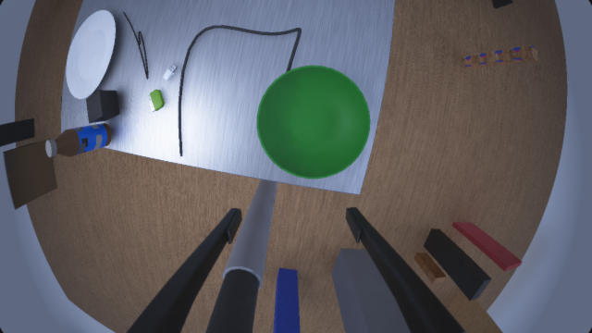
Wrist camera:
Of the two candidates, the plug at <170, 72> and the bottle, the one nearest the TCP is the plug.
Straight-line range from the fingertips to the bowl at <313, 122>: 22 cm.
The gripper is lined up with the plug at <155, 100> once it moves 25 cm left and 11 cm up.
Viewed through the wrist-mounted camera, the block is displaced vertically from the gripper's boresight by 11 cm up.
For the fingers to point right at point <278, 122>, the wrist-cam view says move up.
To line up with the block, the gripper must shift left.
